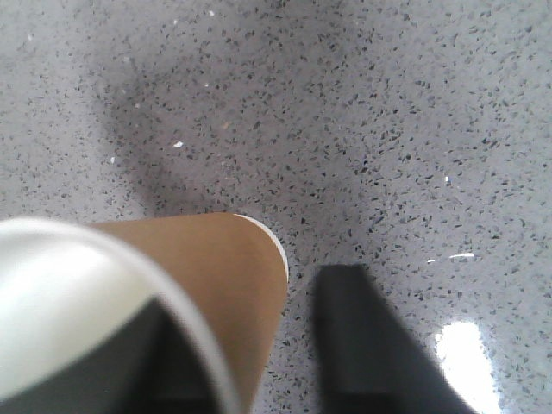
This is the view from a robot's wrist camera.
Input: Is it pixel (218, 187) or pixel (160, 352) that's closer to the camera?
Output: pixel (160, 352)
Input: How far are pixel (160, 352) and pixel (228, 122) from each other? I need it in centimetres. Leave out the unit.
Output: 16.0
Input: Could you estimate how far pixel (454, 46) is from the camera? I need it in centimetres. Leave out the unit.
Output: 18.8
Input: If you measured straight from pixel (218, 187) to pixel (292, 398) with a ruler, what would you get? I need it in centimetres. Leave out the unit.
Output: 11.2
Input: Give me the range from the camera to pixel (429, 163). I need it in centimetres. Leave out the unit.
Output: 19.2
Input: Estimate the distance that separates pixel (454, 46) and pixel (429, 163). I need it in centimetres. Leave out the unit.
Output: 5.2
